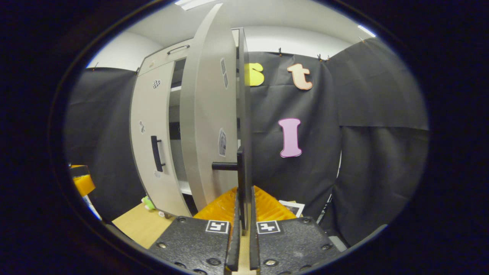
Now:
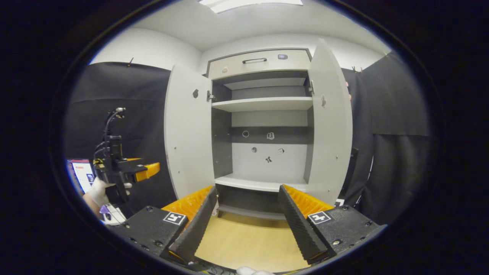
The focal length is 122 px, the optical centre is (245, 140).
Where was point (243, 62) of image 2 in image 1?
[168, 52]
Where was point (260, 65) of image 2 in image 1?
[180, 54]
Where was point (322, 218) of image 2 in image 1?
on the gripper
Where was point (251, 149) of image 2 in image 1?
hidden
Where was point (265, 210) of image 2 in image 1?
hidden
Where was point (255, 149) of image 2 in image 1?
hidden
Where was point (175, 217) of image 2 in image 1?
on the gripper
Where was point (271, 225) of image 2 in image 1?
hidden
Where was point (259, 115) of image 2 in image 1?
hidden
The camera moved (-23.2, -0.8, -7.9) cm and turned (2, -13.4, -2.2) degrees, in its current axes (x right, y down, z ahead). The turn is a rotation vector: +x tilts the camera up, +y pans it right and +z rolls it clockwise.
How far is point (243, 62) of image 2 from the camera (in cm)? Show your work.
In image 1: (168, 52)
Lens distortion: too large to triangulate
Depth by eye ~ 48.0 cm
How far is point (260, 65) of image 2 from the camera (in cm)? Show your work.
In image 1: (180, 54)
Lens distortion: too large to triangulate
Depth by eye ~ 46.4 cm
